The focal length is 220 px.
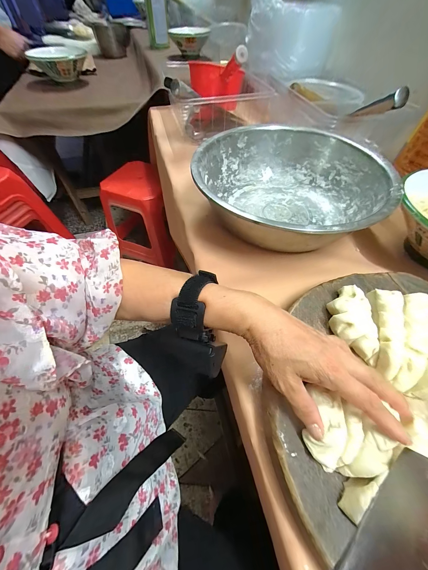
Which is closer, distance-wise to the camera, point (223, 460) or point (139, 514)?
point (139, 514)

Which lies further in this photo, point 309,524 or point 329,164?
point 329,164

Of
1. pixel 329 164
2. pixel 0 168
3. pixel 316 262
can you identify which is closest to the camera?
pixel 316 262

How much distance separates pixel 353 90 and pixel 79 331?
919 mm

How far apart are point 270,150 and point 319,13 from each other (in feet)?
1.668

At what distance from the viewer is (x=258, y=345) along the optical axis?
0.651 feet

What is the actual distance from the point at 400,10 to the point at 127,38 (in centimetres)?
152.0

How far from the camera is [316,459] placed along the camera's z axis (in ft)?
0.623

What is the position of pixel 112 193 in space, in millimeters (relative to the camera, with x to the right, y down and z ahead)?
(-439, -394, 934)

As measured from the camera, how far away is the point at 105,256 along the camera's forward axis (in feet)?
0.729

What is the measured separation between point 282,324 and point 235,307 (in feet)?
0.149

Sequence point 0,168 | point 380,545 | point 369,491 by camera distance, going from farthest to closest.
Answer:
point 0,168 → point 369,491 → point 380,545

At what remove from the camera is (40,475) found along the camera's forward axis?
15.7 centimetres

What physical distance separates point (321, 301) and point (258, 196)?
318 mm

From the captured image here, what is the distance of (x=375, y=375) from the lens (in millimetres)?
196

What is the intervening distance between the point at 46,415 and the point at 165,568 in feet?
0.799

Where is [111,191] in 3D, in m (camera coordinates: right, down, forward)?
(-0.445, -0.405, 0.939)

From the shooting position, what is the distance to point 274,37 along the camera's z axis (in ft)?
2.215

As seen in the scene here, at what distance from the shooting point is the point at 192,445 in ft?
2.634

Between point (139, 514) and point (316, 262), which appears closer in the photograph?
point (139, 514)

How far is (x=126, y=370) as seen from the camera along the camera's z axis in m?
0.375

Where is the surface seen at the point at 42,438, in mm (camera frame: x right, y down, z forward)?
(-129, 116, 164)

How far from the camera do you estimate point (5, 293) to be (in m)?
0.134
